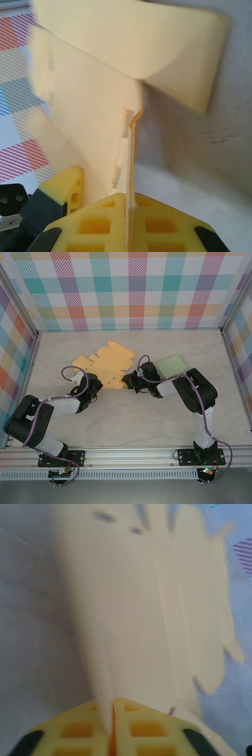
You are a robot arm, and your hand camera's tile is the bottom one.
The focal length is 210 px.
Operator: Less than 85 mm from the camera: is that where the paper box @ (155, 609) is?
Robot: No.
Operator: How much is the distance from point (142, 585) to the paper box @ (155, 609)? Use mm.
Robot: Roughly 27 mm.
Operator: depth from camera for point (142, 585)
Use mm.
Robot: It's roughly 196 mm from the lens.
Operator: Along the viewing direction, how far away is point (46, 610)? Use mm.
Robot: Maybe 129 mm.
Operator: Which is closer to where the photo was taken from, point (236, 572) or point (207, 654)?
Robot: That would be point (207, 654).
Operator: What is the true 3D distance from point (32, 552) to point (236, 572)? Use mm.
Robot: Approximately 382 mm.
